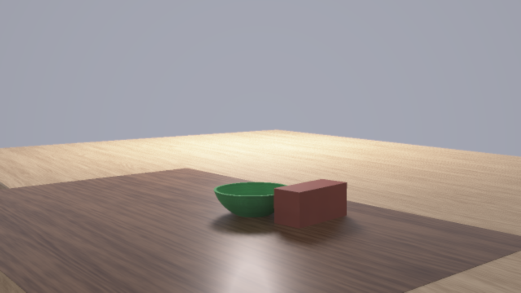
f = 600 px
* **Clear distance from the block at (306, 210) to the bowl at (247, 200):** 0.4 cm
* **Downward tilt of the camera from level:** 6 deg
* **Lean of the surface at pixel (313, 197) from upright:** 0 deg
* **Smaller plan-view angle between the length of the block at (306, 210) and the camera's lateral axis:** 45 deg
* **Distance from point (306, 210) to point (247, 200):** 7.0 cm
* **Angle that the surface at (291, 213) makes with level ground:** 90 deg
